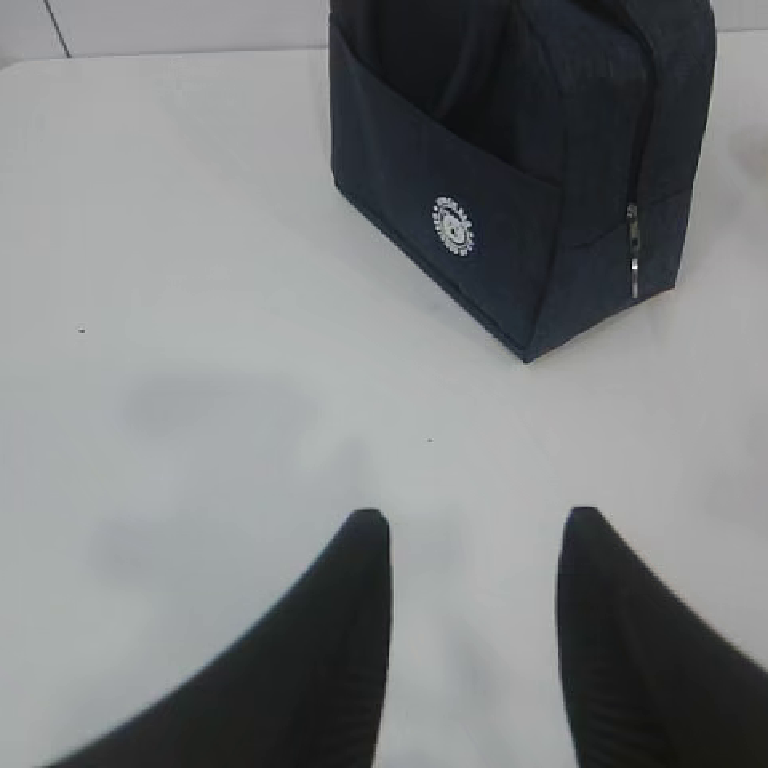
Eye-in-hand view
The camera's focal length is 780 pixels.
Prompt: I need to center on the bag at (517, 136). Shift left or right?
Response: right

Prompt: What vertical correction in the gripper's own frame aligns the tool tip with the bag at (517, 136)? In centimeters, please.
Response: up 3.8 cm

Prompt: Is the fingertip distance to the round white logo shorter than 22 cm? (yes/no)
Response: no

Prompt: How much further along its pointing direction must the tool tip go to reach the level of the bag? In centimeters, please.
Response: approx. 26.7 cm

